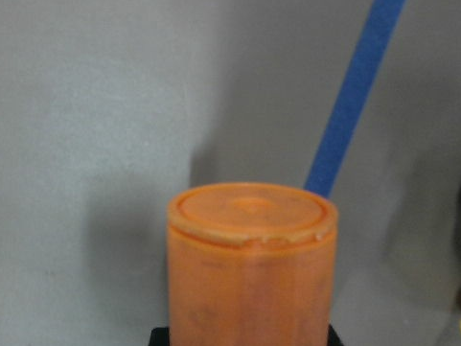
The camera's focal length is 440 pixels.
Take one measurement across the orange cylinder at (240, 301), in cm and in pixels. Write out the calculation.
Real size: about 4.5 cm
Edges: (169, 301), (330, 301)
Size in pixels = 330 - 169 = 161 px
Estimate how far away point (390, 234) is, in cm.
16.6
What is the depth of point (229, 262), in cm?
10.7
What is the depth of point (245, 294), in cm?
10.9
